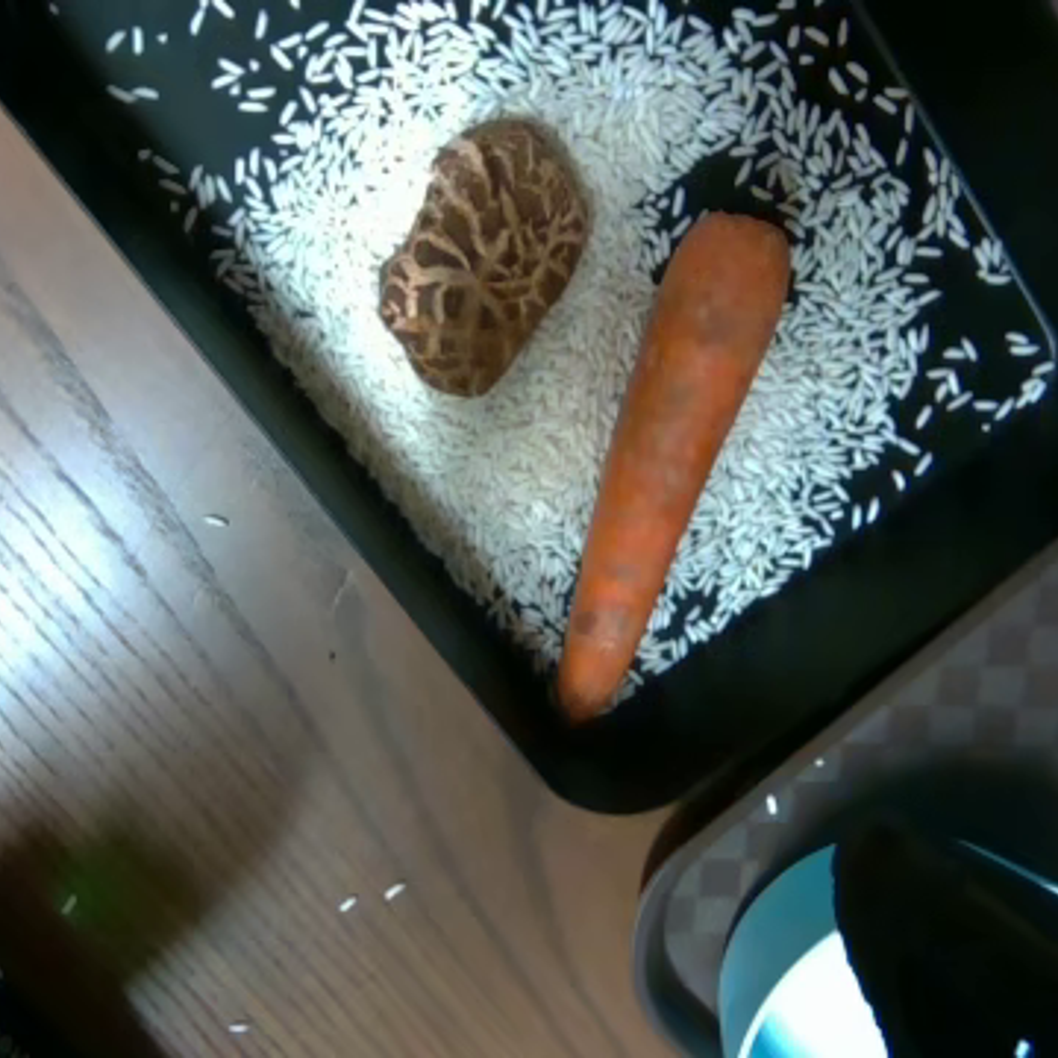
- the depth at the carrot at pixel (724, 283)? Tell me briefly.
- 0.215 meters or so.
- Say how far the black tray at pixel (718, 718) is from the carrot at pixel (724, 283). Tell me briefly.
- 0.111 meters or so.
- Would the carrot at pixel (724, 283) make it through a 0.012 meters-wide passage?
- nope
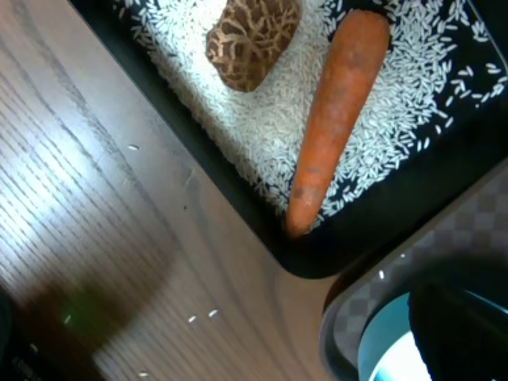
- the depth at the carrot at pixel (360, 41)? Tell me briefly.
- 0.215 meters or so.
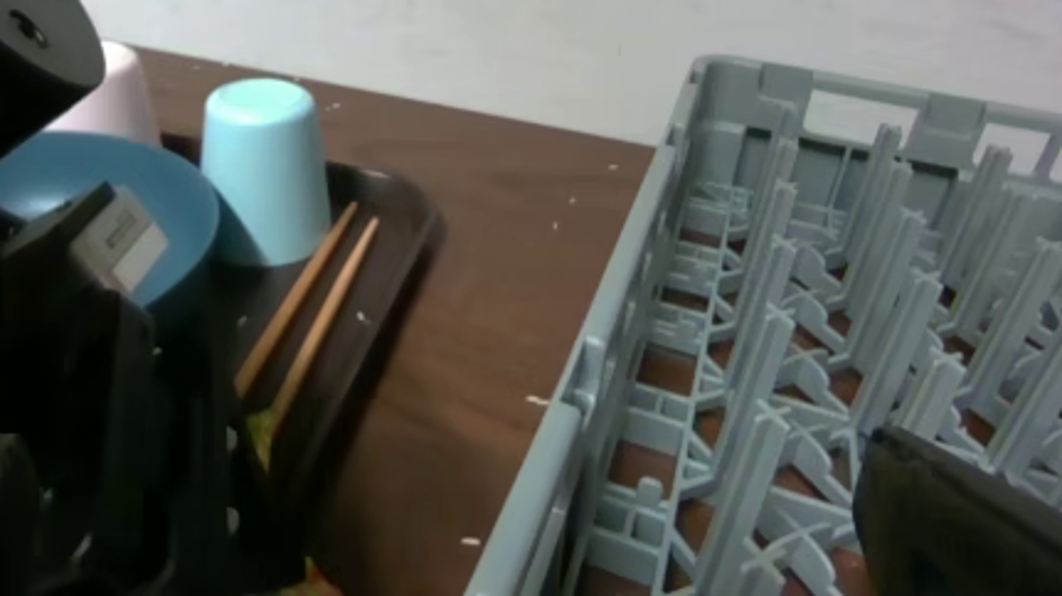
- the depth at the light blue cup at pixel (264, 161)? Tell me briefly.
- 0.406 meters or so.
